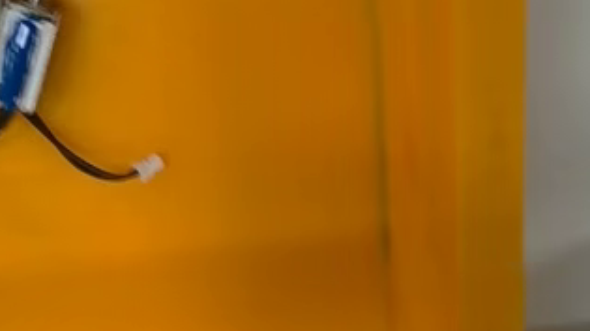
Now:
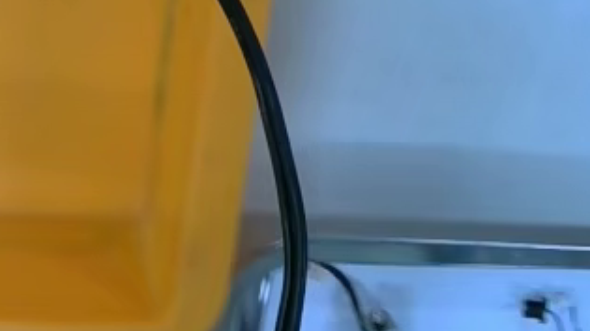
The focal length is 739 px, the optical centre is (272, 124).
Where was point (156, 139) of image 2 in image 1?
[389, 281]
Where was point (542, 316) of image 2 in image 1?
out of view
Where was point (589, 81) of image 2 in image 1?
out of view
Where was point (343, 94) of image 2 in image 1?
out of view
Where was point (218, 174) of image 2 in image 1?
out of view
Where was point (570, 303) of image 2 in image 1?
out of view
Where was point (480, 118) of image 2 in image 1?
out of view
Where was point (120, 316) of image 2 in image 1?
out of view
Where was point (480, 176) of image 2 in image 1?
out of view
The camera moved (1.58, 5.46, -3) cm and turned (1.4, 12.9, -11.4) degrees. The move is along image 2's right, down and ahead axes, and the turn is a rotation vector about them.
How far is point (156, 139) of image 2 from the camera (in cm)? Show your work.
Match in image 1: (389, 281)
Lens distortion: small
With the camera's turn undone = (389, 281) rotated by (-1.4, -12.9, 11.4) degrees = (188, 303)
Disparity in y = 303 − 139 = 164 px
Pixels from centre = 303 − 124 = 179 px
Depth = (focal length × move down − pixels from centre × move ahead) ÷ disparity = (739 × 5.46 − 179 × (-3)) ÷ 164 = (4034.94 − (-537)) ÷ 164 = 4571.94 ÷ 164 = 27.9 cm
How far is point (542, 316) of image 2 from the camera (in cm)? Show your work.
Match in image 1: out of view, so can't triangulate
Depth ≈ 34.6 cm
